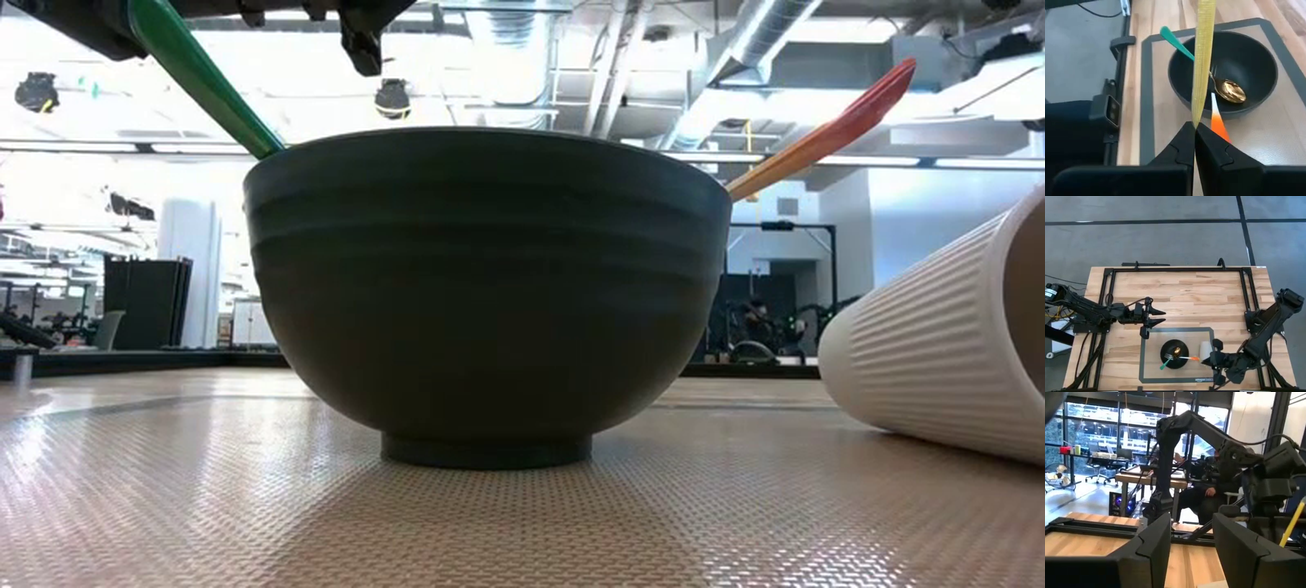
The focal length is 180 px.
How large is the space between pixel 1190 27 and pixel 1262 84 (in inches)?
9.38

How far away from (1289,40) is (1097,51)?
1737 mm

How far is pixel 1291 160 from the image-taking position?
236 mm

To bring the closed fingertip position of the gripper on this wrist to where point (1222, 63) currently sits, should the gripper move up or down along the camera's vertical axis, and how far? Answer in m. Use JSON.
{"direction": "up", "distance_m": 0.080}

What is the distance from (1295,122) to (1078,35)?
219.9 centimetres

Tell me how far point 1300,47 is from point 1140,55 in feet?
1.074

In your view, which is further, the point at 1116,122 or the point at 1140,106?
the point at 1140,106

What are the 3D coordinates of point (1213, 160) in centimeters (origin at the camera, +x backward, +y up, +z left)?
(-6.6, -2.4, -1.4)

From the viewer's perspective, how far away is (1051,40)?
1.957 meters

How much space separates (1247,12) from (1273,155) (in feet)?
1.106

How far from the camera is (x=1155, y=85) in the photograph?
33.9 cm

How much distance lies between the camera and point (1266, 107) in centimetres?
28.3

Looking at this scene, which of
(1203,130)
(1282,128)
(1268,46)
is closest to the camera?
(1203,130)

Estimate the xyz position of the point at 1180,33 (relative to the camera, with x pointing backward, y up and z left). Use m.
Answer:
(-0.411, 0.150, -0.011)

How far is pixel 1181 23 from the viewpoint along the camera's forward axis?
0.429 metres

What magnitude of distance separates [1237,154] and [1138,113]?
261 millimetres

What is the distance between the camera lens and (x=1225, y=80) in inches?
11.20

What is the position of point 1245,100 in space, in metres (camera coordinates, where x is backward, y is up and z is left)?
(-0.272, -0.004, -0.109)

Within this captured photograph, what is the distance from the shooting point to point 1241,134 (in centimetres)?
26.5

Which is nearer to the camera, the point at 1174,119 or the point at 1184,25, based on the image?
the point at 1174,119

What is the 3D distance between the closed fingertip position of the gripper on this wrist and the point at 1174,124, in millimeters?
183

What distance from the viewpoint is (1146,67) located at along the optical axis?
0.368 meters

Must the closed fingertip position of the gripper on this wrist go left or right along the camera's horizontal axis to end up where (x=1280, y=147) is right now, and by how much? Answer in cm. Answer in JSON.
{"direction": "right", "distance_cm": 13.7}

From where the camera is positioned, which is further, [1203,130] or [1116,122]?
[1116,122]

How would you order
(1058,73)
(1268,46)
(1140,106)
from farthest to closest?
(1058,73) → (1268,46) → (1140,106)

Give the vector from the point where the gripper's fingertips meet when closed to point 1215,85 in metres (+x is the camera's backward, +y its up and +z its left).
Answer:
(-0.176, 0.039, -0.053)

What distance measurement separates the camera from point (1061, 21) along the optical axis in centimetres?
214.1
